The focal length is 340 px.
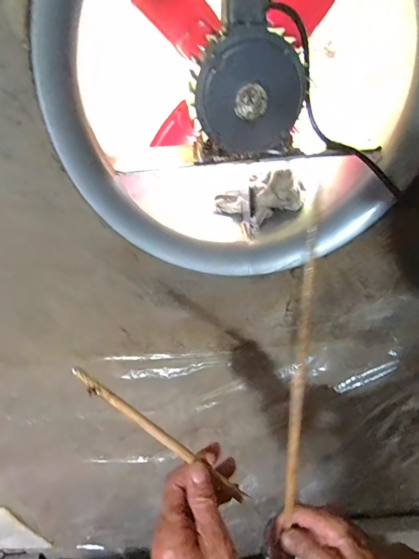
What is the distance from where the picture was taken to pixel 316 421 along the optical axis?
33.94 inches

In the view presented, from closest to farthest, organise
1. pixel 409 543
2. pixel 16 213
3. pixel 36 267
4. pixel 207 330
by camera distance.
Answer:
pixel 16 213 < pixel 36 267 < pixel 207 330 < pixel 409 543

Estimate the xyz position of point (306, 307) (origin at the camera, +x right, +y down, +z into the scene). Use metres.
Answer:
(0.152, 0.044, 0.527)

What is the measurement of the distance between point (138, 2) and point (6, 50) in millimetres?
233

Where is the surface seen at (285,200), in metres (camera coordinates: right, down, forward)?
(0.114, -0.118, 0.507)

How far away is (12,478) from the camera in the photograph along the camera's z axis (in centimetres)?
85.4

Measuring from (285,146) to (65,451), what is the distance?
77.9cm

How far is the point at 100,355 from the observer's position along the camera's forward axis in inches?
22.41

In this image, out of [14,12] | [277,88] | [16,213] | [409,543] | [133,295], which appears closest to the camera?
[14,12]

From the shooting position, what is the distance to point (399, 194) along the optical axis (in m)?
0.392

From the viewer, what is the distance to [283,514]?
1.215 ft

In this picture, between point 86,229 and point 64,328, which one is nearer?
point 86,229

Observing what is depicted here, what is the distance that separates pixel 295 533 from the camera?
1.190 feet

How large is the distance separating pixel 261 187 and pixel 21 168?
311 millimetres

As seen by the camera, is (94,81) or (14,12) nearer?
(14,12)

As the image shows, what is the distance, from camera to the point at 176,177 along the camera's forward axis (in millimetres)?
524

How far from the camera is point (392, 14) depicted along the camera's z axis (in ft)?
1.205

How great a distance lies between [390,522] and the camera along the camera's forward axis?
3.798 ft

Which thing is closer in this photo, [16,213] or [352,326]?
[16,213]

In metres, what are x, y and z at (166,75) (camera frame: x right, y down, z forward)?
(-0.064, -0.299, 0.496)

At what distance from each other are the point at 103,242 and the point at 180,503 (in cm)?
30.0

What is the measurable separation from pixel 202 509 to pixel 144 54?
56.6 cm

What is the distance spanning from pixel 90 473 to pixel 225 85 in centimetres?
91.2
